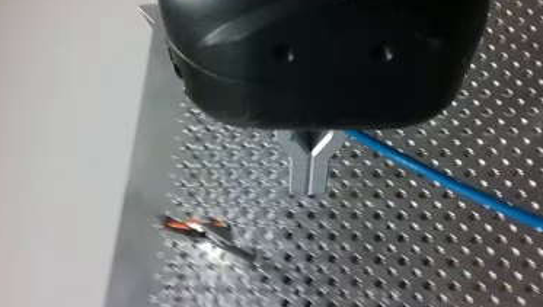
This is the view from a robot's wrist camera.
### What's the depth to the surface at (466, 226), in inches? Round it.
15

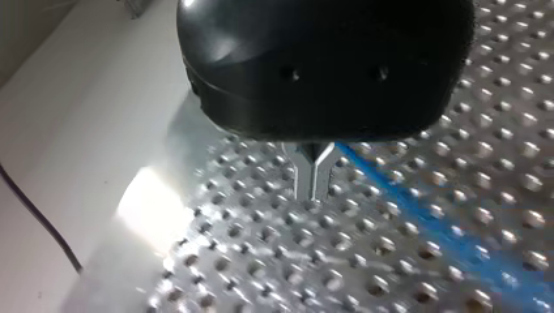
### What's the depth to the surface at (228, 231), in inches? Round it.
9

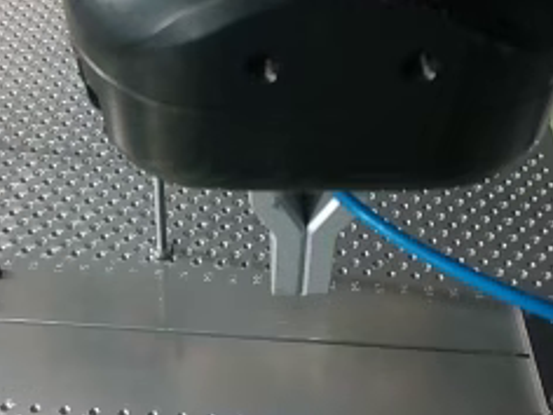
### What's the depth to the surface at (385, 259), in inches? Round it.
24

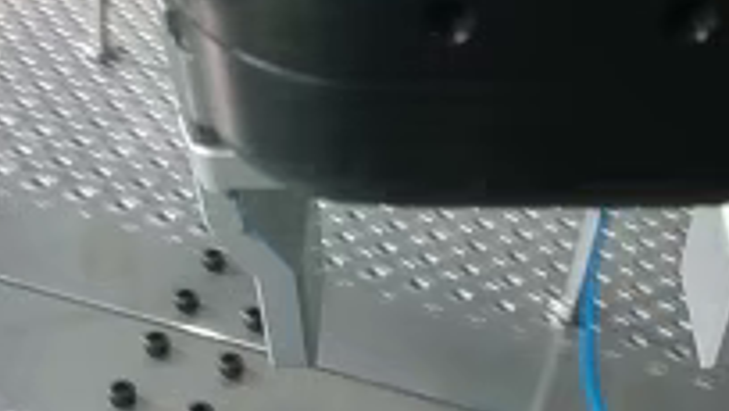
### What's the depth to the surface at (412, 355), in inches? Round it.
18

